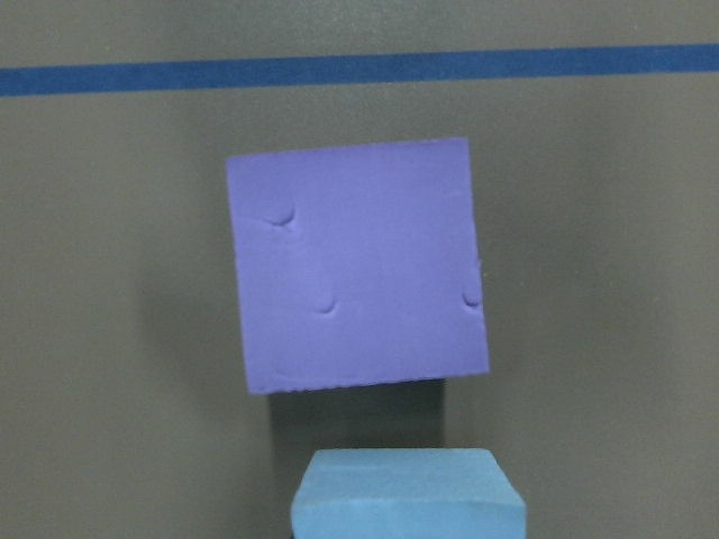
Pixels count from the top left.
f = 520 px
Query: If the robot picked up the blue block seen at (357, 493) and carried it over to the purple block seen at (357, 261), would it move up or down in the image?
Result: up
Query: Is the width of the purple block seen at (357, 261) greater than 30 mm?
Result: yes
